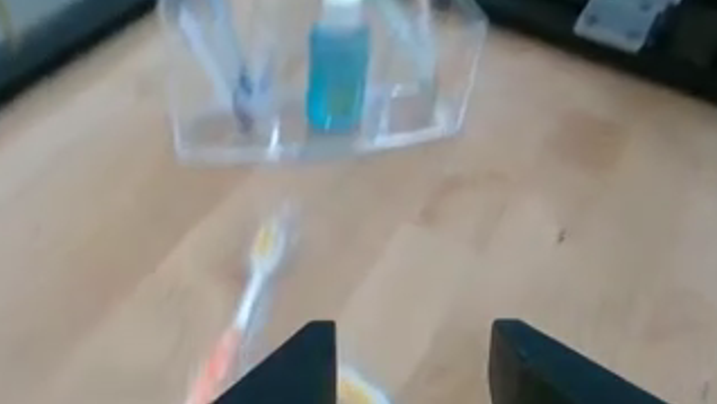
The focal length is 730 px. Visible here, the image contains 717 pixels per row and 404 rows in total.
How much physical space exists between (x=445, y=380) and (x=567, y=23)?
12.91 inches

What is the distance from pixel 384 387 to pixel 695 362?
15.9 centimetres

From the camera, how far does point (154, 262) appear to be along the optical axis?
37.5 centimetres

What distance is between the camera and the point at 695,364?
365mm

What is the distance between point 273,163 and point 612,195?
20.8cm

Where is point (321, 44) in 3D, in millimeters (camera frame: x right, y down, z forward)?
(-21, -89, 415)

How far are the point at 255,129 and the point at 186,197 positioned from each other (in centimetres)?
6.5

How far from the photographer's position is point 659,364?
0.362 metres

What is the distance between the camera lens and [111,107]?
0.461 m

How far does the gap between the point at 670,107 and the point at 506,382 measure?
48.5 cm

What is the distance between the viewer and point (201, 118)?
18.11 inches

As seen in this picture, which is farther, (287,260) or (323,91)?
(323,91)

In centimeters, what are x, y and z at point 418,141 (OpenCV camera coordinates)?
(3.8, -3.9, 46.9)

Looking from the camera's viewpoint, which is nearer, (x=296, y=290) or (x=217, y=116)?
(x=296, y=290)

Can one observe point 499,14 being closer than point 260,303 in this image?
No

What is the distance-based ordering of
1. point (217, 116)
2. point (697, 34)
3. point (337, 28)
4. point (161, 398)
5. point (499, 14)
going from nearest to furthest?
point (161, 398), point (337, 28), point (217, 116), point (697, 34), point (499, 14)

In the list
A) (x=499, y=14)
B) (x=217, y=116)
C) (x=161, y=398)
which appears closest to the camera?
(x=161, y=398)

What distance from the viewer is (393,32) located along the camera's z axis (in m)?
0.412

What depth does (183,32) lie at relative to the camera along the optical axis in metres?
0.415

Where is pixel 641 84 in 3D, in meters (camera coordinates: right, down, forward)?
(0.208, -0.086, 0.544)

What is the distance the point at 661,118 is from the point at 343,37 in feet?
0.809

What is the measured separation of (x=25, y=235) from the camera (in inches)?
14.88

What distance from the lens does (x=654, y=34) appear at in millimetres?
551
